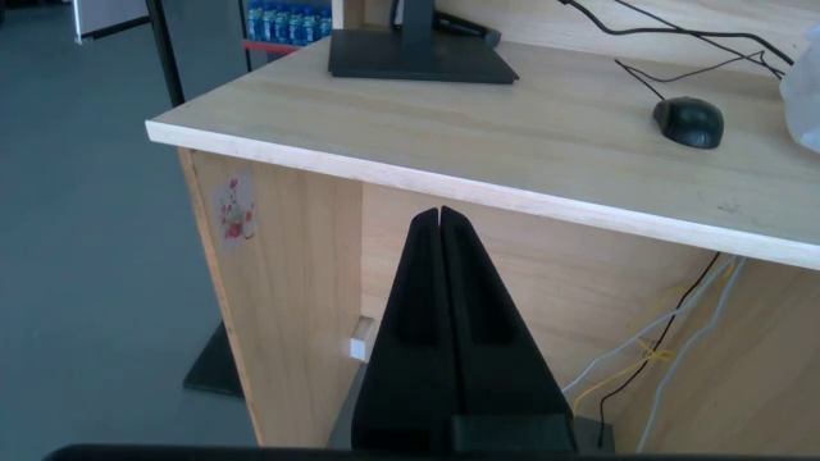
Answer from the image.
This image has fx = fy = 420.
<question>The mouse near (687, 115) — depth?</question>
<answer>The camera is 0.401 m from the mouse near (687, 115).</answer>
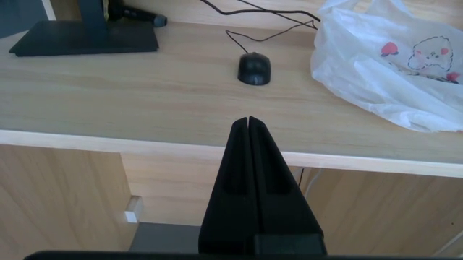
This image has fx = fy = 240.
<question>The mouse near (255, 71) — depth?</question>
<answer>The camera is 0.360 m from the mouse near (255, 71).</answer>
